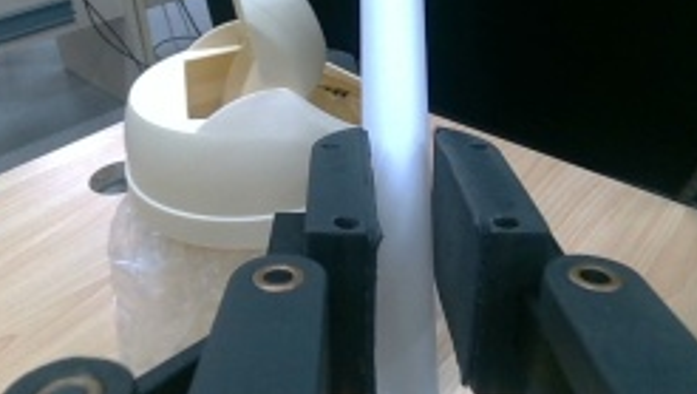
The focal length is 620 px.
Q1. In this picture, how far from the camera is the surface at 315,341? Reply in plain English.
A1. 2.4 in, roughly.

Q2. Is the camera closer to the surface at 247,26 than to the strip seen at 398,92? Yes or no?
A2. No

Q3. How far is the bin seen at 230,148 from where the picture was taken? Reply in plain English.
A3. 9.1 in or so.

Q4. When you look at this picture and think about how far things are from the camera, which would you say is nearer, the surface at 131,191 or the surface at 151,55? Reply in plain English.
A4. Closer: the surface at 131,191

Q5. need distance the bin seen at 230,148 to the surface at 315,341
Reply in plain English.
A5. 7.0 in or so.

